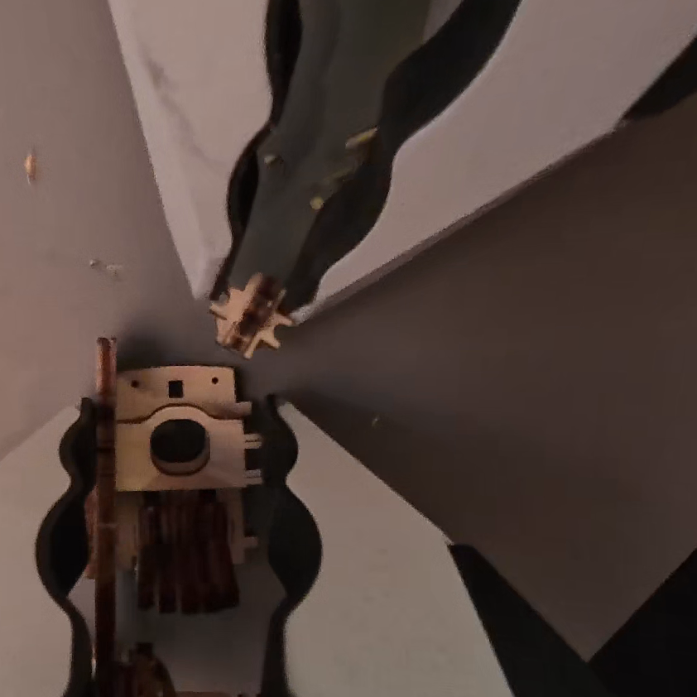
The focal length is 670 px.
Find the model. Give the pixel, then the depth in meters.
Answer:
[182, 454], 0.141 meters

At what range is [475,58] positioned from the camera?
0.092 meters

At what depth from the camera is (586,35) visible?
0.087 meters

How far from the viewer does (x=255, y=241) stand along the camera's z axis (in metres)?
0.150

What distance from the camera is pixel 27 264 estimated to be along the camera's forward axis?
0.137 metres

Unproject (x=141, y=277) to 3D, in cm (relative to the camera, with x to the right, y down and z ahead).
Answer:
(-4.6, -1.5, 14.4)

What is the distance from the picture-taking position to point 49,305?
0.458 ft

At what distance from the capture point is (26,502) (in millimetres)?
89

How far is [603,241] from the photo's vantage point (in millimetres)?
169

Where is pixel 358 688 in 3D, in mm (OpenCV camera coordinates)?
(1, 37, 69)

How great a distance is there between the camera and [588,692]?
75mm
